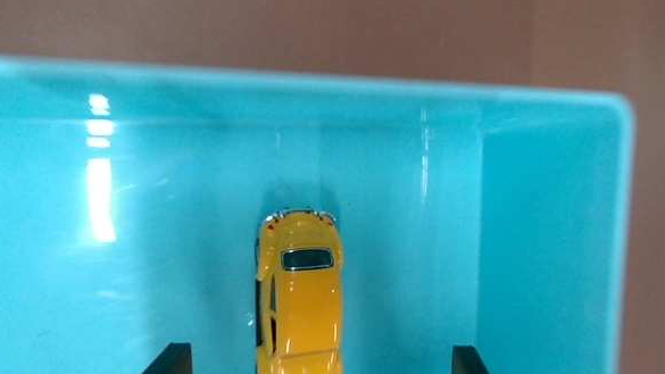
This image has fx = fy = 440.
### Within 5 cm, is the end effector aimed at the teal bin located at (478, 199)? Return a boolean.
false

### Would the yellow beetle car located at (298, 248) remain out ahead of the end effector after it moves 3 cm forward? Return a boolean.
true

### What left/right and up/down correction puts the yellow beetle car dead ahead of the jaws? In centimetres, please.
left by 1.5 cm, then up by 2.9 cm

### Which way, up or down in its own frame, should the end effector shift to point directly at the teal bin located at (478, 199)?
up

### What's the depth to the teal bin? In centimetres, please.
28.7 cm

